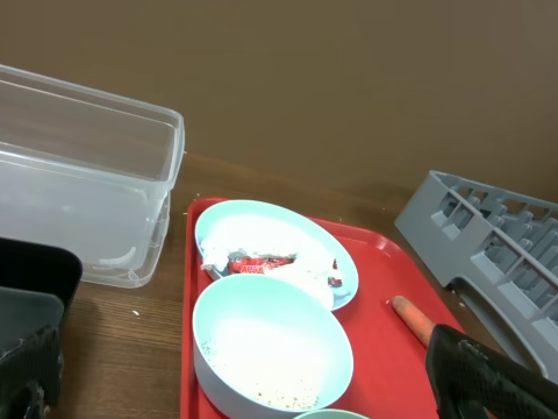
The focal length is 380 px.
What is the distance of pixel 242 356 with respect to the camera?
294mm

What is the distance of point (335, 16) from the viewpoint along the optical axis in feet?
1.75

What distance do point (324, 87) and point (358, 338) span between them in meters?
0.38

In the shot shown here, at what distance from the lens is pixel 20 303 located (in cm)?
26.4

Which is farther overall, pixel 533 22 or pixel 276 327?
pixel 533 22

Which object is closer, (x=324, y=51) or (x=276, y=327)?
(x=276, y=327)

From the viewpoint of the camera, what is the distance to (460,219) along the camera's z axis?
522 millimetres

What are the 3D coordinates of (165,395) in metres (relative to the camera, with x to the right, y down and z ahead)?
(-0.078, 0.128, 0.253)

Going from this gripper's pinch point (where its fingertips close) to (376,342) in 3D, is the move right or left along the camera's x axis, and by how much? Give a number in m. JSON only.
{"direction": "right", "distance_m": 0.102}

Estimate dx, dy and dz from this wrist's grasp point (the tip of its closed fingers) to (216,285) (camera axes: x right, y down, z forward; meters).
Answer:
(-0.039, 0.025, 0.193)

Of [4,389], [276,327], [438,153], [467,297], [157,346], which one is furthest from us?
[438,153]

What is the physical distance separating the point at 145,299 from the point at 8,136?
26.6 centimetres

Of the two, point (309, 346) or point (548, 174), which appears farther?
point (548, 174)

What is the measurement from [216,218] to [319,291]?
144 mm

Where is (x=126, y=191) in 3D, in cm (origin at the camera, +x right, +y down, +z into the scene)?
(-11.3, -1.3, 27.0)

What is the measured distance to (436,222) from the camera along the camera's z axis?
21.82 inches

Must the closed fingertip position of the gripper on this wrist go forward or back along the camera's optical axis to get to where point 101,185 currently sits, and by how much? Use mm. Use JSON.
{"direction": "forward", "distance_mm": 169}

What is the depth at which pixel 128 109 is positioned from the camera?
1.345ft

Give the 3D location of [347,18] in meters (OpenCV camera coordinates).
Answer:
(0.094, -0.268, 0.537)

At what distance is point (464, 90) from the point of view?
0.62m

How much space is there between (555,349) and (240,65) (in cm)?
49.7

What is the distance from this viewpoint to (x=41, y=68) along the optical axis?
0.51 metres

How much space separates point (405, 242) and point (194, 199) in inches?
12.86

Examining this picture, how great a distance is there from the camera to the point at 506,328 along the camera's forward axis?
433 mm

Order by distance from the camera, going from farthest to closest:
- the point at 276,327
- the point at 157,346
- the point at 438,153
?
the point at 438,153, the point at 276,327, the point at 157,346

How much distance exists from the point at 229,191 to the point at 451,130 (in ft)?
1.29

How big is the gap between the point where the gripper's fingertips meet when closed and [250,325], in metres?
0.23
